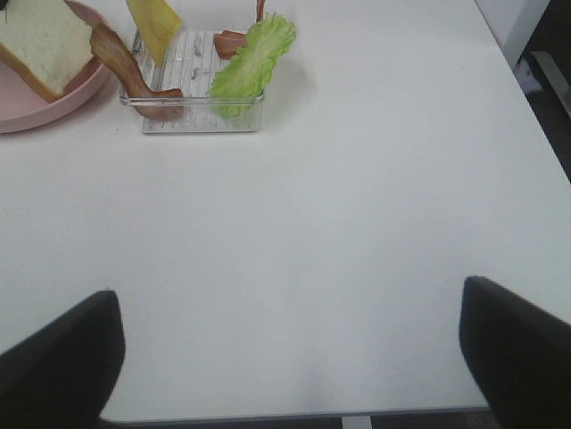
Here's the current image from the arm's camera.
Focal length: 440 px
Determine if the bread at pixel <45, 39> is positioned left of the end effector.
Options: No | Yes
Yes

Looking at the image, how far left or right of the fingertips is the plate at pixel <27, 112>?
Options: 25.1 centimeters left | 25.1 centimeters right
25.1 centimeters left

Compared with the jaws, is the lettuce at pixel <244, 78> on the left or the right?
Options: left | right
left

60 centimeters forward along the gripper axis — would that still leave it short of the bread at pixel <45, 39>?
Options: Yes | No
No

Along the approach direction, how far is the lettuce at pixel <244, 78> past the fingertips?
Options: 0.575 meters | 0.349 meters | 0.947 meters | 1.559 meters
0.349 meters

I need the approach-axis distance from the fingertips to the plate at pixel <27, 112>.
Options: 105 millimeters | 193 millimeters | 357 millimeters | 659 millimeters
357 millimeters

